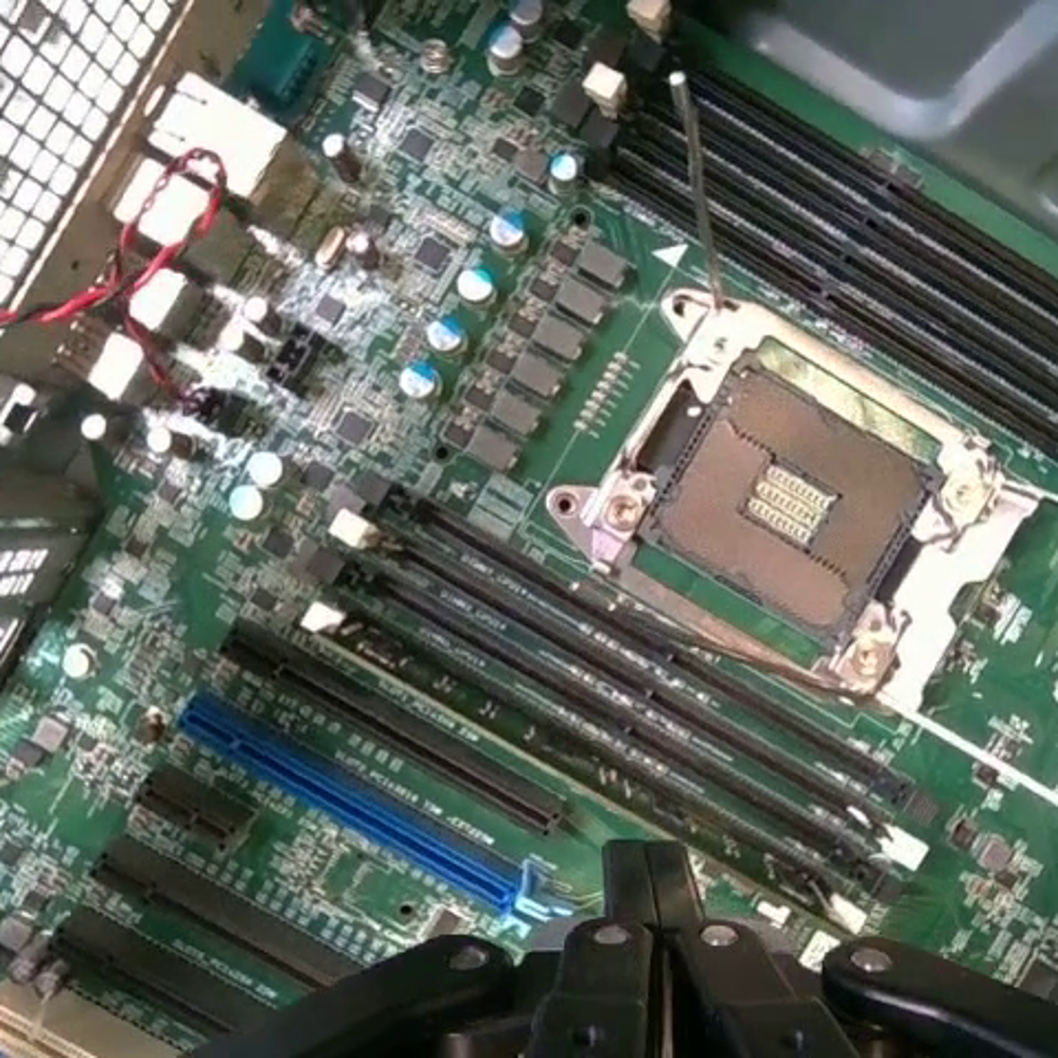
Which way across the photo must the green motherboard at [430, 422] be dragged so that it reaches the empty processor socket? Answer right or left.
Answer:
Right
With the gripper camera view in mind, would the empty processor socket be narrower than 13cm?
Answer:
Yep
